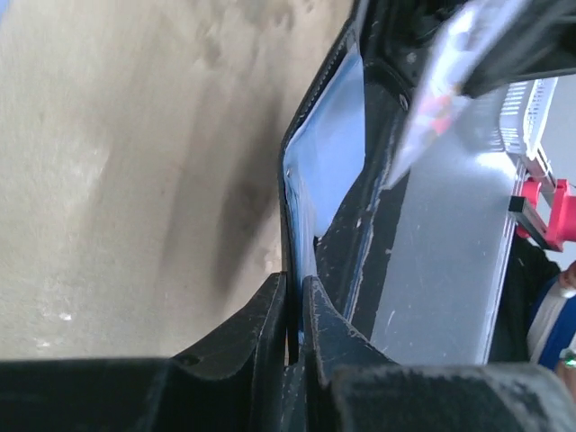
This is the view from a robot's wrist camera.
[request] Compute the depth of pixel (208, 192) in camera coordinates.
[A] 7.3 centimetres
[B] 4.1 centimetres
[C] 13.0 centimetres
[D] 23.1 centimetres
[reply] D
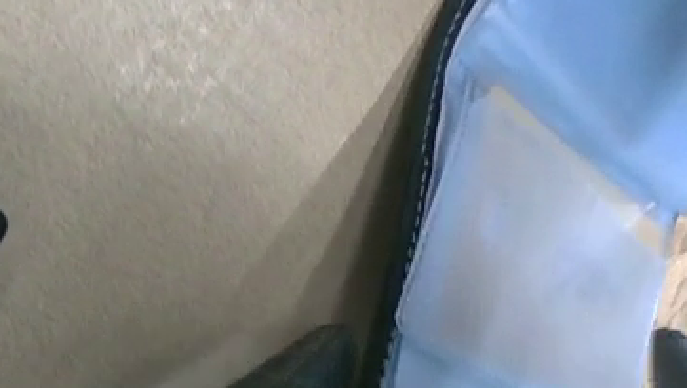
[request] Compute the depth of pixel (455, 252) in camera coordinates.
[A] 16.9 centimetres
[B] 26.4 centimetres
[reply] A
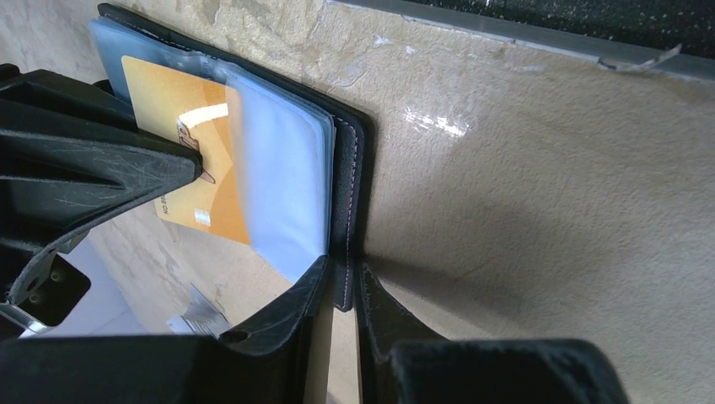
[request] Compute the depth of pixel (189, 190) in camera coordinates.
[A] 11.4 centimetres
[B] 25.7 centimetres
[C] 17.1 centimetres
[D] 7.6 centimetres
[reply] C
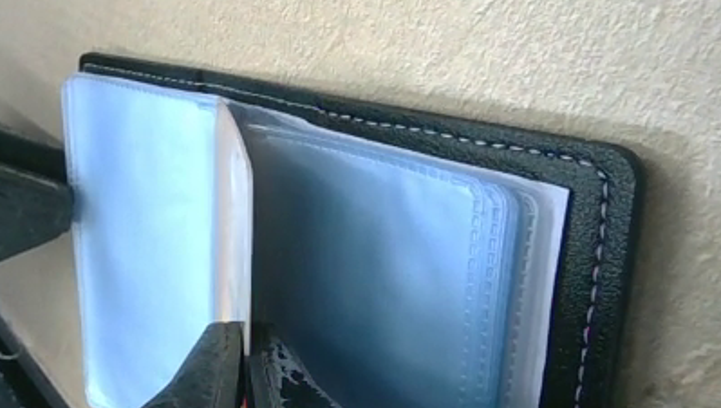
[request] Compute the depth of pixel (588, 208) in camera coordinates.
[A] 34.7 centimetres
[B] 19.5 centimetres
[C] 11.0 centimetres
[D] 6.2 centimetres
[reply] C
